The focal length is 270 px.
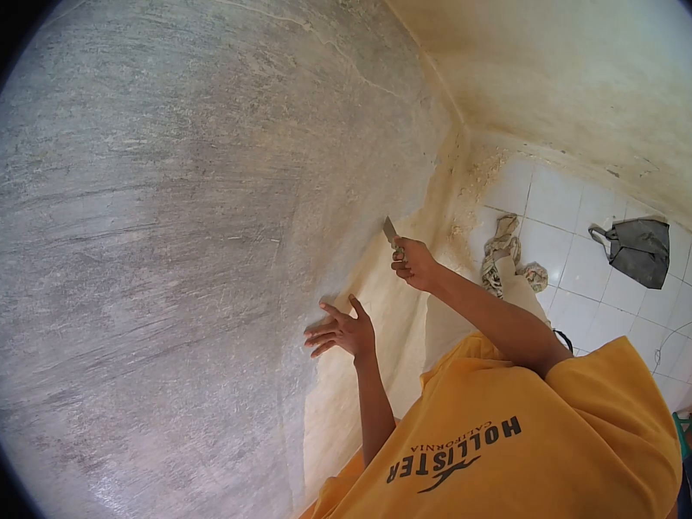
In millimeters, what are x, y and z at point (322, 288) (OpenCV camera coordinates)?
(-45, 53, 493)

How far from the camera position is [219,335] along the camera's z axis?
309mm

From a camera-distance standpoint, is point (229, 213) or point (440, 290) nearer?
point (229, 213)

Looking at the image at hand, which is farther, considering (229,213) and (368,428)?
(368,428)

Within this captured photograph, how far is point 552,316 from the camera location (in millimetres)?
1101

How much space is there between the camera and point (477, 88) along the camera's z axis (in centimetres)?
61.5

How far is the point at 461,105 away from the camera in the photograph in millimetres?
792

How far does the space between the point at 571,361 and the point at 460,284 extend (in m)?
0.232

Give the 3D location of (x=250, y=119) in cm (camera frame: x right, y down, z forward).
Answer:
(-10.6, -15.0, 24.5)

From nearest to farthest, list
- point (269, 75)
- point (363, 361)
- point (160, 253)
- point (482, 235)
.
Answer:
point (160, 253)
point (269, 75)
point (363, 361)
point (482, 235)

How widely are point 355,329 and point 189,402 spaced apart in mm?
370

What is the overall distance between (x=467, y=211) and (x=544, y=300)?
65.3cm

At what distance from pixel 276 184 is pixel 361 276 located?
355mm

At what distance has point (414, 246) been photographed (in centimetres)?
49.8

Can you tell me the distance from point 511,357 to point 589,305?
1.223 m

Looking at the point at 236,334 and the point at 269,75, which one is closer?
the point at 269,75

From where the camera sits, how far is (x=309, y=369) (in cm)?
55.0

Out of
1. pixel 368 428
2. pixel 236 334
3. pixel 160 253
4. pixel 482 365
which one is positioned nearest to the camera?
pixel 160 253

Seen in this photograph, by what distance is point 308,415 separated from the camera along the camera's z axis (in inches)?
24.72

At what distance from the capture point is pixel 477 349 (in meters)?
0.465

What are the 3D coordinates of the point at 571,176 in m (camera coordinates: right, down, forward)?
(1.131, -0.448, 0.944)

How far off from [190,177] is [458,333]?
721 millimetres

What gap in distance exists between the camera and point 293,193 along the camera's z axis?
0.347 metres
